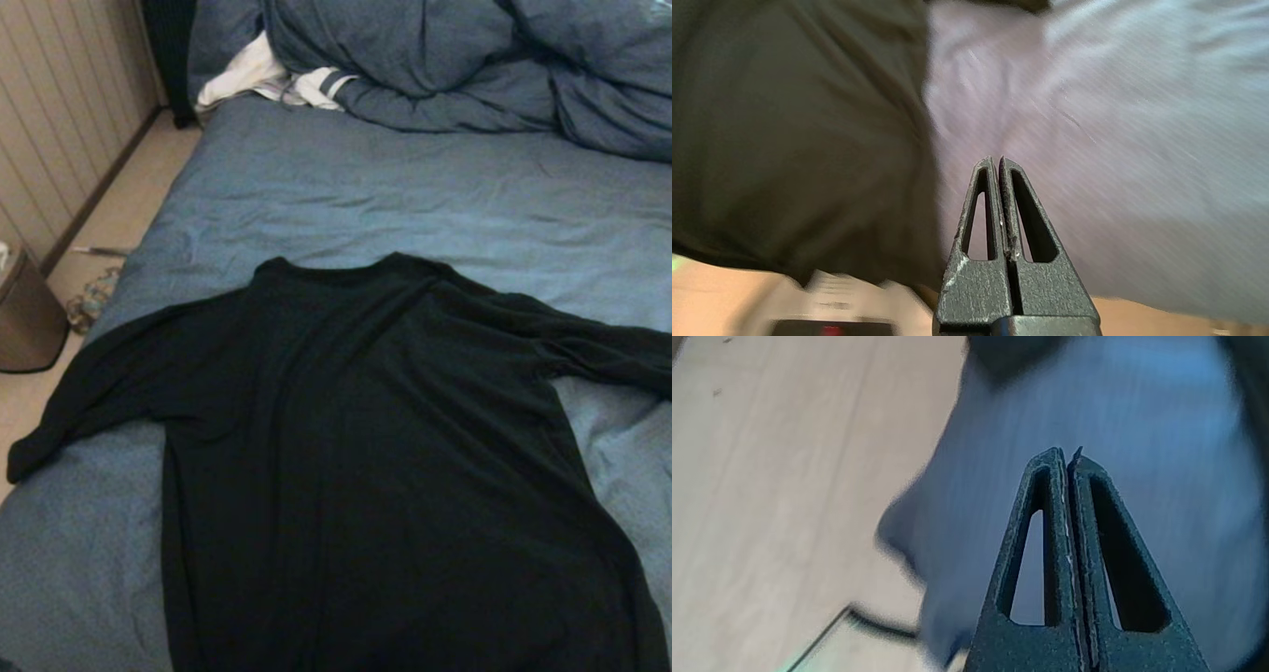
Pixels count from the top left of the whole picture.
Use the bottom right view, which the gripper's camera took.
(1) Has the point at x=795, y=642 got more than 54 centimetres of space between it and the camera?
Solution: yes
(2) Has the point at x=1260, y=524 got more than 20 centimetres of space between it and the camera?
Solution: yes
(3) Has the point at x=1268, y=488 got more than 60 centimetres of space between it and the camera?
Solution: no
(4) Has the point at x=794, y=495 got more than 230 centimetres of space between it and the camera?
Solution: no
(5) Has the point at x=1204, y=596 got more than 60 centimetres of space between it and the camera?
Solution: no
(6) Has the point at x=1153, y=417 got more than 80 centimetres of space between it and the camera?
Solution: no
